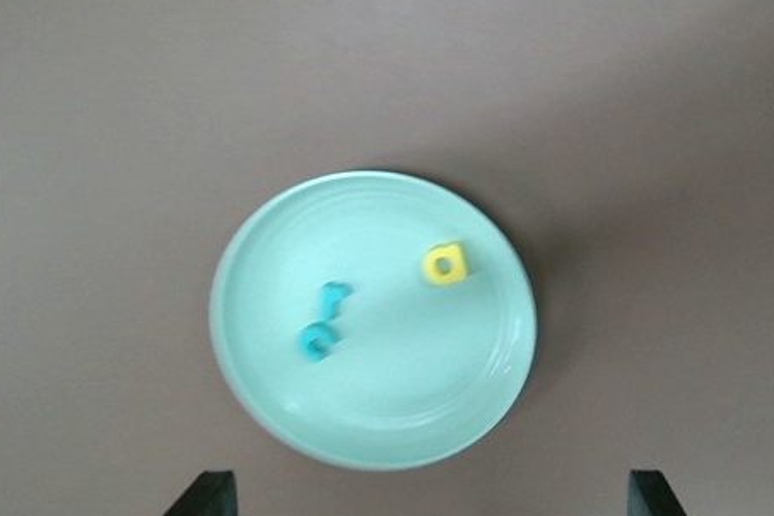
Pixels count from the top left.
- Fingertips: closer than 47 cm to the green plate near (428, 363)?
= Yes
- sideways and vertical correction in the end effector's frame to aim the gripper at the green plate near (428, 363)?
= Left: 2.2 cm, down: 4.4 cm
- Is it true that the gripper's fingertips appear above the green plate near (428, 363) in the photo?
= No
